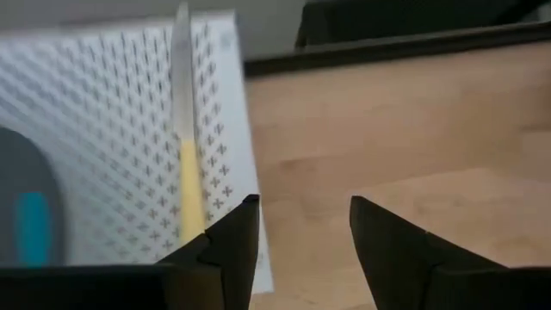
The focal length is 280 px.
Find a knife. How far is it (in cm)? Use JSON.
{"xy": [192, 220], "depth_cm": 19.1}
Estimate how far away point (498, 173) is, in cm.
34.8
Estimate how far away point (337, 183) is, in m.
0.34
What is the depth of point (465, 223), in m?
0.34
